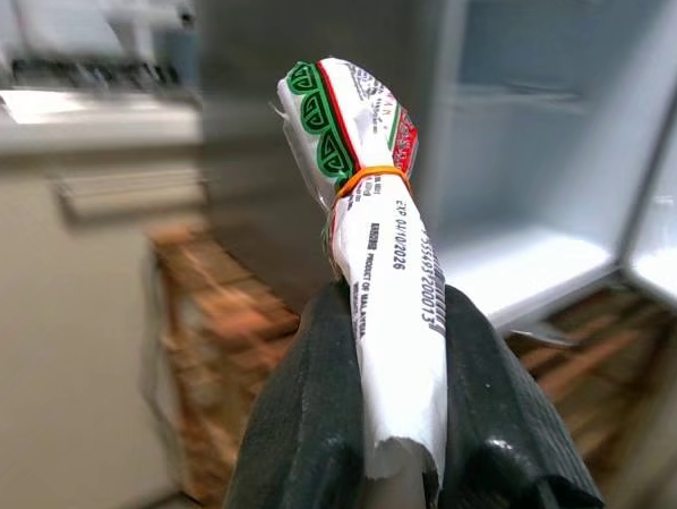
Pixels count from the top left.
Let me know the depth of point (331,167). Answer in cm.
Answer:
around 10.8 centimeters
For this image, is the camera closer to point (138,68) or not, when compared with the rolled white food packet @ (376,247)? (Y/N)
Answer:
N
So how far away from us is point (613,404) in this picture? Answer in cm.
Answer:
around 70.8 centimeters
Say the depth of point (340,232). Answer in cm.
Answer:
around 8.9 centimeters
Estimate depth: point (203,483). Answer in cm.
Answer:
around 78.9 centimeters
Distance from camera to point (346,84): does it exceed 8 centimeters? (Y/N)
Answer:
Y
